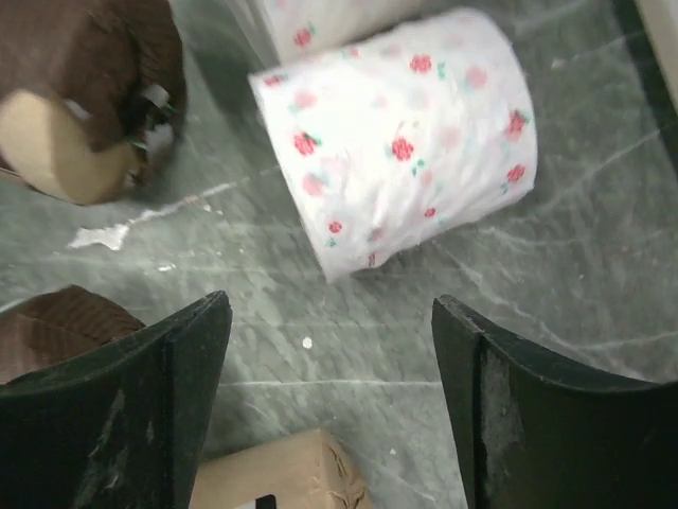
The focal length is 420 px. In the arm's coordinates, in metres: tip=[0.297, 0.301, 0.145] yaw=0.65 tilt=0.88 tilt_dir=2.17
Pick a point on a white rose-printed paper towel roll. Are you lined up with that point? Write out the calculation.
White rose-printed paper towel roll: at (404, 133)
Going straight down, the gripper lands at: (332, 283)
Error right in the image ~ 0.029 m
Error up in the image ~ 0.067 m
Image right, in the arm's axes = (cos(yaw), sin(yaw)) = (cos(0.65), sin(0.65)) = (0.796, 0.605)
Image up, in the arm's axes = (-sin(yaw), cos(yaw)) = (-0.605, 0.796)
Move = error right * image right + error up * image up = 0.029 * (0.796, 0.605) + 0.067 * (-0.605, 0.796) = (-0.017, 0.071) m
New position = tip + move = (0.297, 0.301) + (-0.017, 0.071) = (0.280, 0.372) m
Length of the move = sqrt((-0.017)**2 + 0.071**2) = 0.073 m
Lined up (within 0.02 m)? 0.073 >= 0.02, so no
